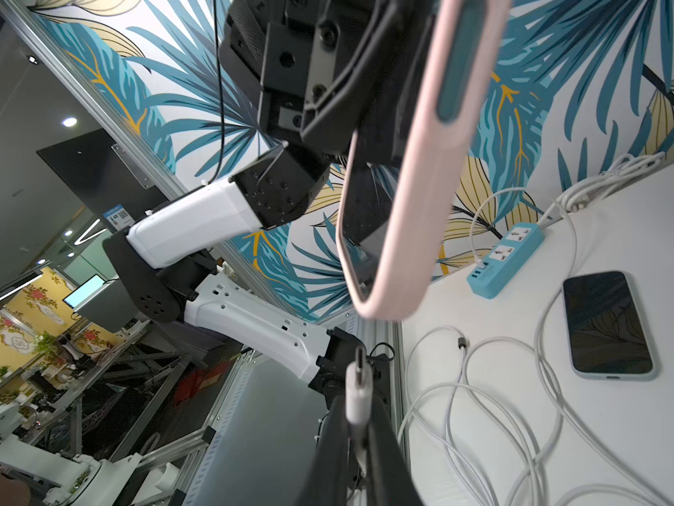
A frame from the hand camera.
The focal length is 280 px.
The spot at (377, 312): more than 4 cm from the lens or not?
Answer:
yes
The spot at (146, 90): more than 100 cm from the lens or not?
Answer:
no
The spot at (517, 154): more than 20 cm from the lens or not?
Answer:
yes
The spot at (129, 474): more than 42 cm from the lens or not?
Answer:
yes
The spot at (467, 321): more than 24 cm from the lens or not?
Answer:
yes
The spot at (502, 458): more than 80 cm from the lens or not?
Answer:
no
